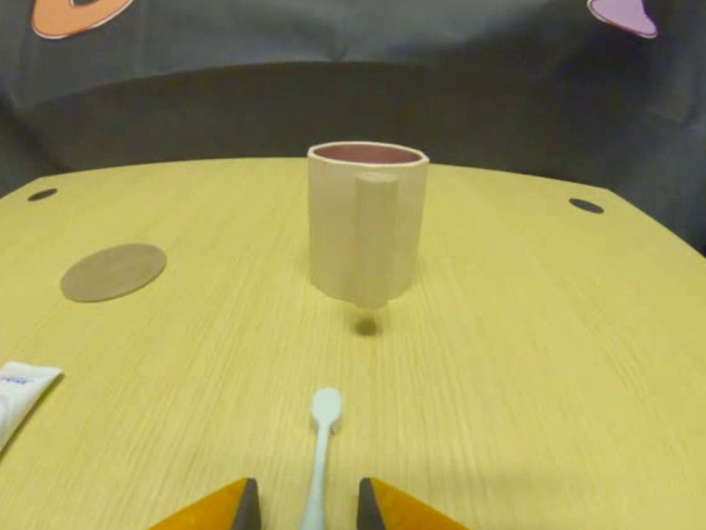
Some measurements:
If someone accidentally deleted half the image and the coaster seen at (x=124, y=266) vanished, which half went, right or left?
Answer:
Left
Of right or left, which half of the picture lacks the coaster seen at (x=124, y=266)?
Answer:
Right
